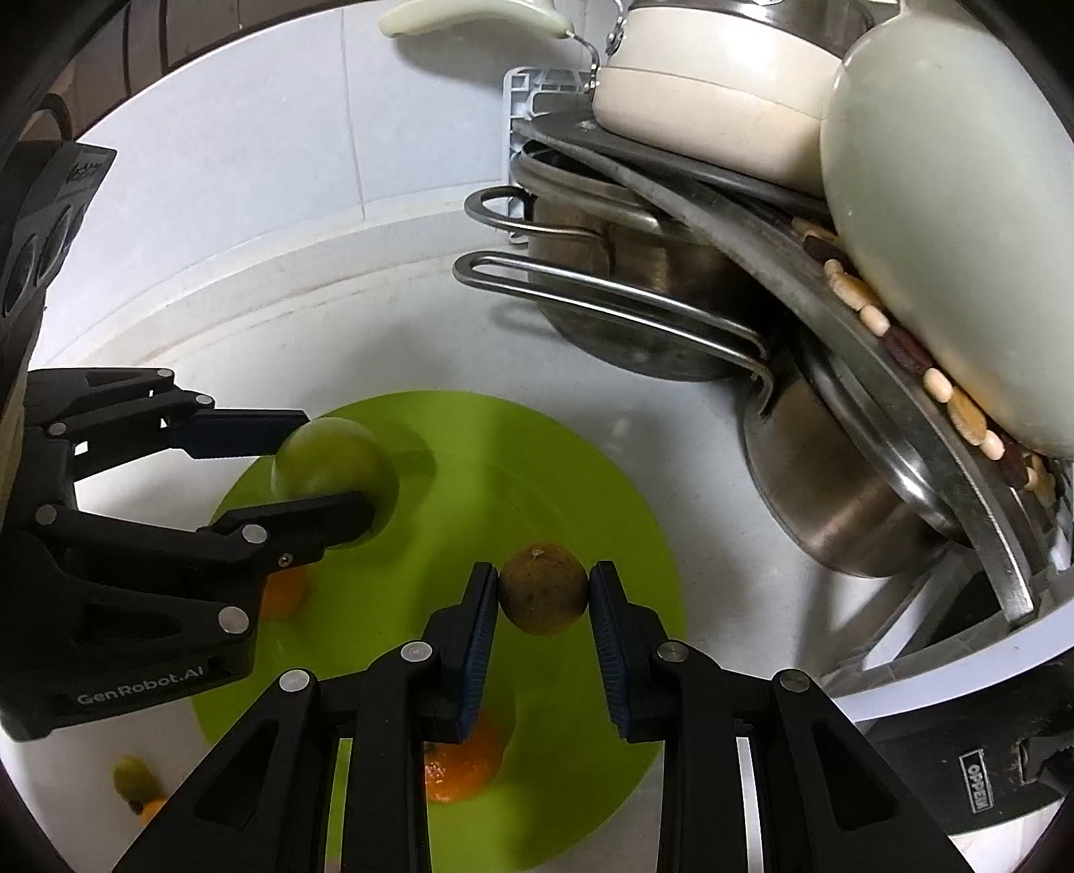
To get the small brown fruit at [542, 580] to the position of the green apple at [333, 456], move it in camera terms 7 centimetres left, 3 centimetres up and 2 centimetres forward.
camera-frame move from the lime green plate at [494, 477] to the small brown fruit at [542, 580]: 2 centimetres right, 3 centimetres down and 8 centimetres back
